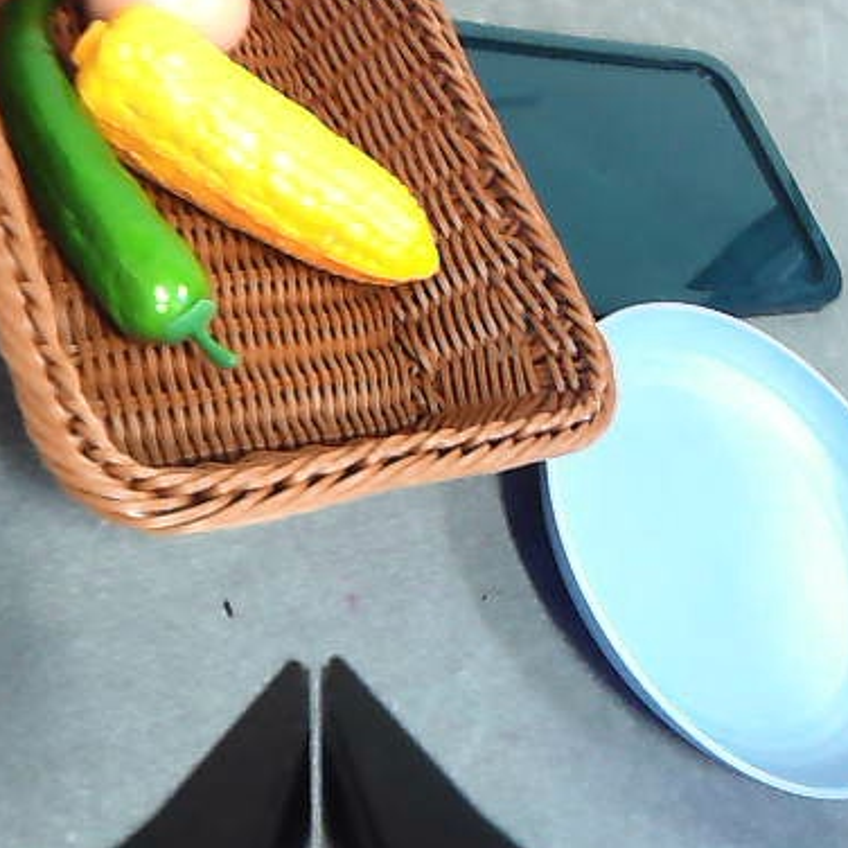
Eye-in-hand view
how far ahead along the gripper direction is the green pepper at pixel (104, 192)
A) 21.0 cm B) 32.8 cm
A
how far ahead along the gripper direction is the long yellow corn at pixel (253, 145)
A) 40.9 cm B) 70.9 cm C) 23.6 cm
C
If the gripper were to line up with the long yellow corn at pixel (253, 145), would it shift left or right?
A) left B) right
A
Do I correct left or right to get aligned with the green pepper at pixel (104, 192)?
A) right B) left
B
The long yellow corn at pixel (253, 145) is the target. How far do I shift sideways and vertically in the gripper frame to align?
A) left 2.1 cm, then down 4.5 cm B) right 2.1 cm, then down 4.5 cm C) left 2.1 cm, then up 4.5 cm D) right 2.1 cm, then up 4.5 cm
C
